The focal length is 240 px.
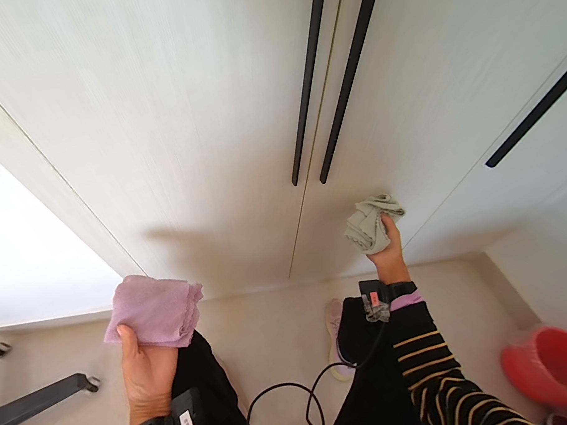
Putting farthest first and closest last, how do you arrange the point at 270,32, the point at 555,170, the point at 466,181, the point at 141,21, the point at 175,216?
the point at 466,181 > the point at 555,170 > the point at 175,216 > the point at 270,32 > the point at 141,21

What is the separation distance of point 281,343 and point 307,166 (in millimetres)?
792

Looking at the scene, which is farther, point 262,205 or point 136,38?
point 262,205

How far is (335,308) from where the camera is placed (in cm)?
88.9

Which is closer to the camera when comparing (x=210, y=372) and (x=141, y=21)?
(x=141, y=21)

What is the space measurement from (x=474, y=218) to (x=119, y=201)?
1.19m

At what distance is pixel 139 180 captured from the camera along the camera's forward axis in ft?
1.38

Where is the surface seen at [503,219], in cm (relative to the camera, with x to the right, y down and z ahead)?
(81.2, 2.7, 88.4)

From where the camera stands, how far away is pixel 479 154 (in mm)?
706

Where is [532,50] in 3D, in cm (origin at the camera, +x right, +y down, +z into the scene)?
(38.9, -25.2, 37.4)

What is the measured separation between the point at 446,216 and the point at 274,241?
837 millimetres

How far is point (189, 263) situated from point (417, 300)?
1.865ft

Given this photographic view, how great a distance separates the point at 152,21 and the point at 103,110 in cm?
13.7

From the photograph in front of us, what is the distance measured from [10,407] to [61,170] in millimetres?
713

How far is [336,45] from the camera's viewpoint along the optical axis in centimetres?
32.1

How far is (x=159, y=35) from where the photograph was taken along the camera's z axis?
0.27 m

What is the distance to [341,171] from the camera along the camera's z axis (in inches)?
20.18

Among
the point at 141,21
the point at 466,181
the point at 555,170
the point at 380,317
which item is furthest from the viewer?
the point at 466,181

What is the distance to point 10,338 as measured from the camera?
0.79 m

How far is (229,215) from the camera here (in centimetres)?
53.9

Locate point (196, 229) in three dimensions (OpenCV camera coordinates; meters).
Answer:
(-0.202, 0.039, 0.557)

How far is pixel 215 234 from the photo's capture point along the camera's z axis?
58.9 centimetres

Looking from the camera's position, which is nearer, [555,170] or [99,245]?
[99,245]
